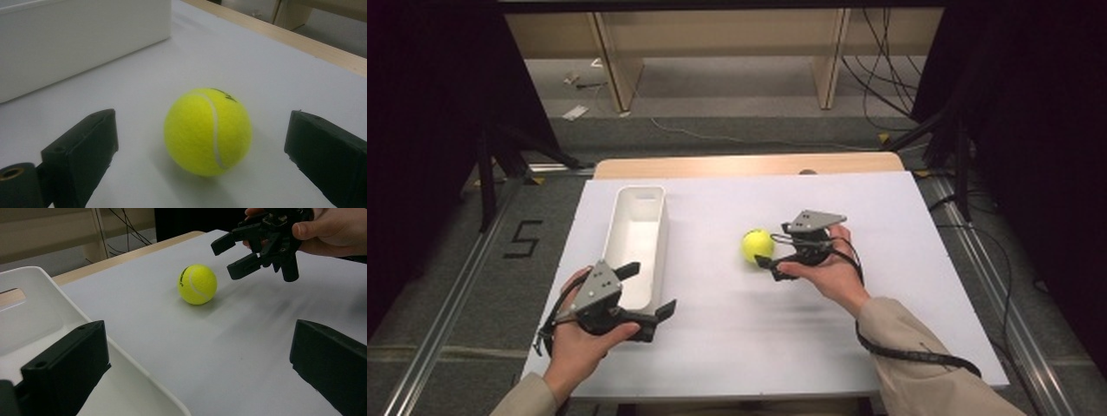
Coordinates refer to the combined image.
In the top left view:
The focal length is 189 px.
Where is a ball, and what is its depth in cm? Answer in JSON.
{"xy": [208, 130], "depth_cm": 11.7}
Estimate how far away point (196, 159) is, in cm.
12.2
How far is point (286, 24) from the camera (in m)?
1.63
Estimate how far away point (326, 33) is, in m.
1.73
